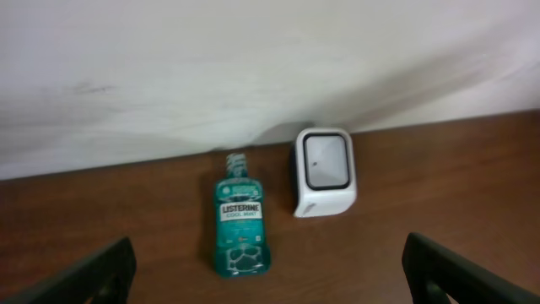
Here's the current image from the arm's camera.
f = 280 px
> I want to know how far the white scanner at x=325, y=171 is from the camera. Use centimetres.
approx. 41.0 centimetres
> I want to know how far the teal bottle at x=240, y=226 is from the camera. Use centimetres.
approx. 37.9 centimetres
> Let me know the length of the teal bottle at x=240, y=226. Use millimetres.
approx. 178 millimetres
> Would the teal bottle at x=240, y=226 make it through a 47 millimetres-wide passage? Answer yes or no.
no
